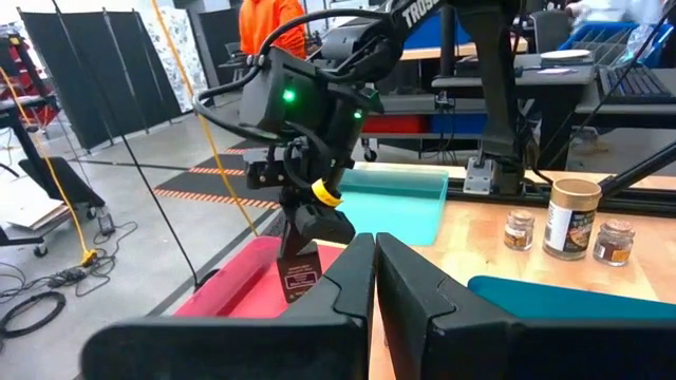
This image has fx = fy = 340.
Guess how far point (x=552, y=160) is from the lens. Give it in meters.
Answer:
0.998
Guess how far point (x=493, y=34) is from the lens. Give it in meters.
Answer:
0.498
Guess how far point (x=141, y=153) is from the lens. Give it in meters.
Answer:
4.445
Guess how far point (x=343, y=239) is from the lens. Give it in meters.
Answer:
0.343
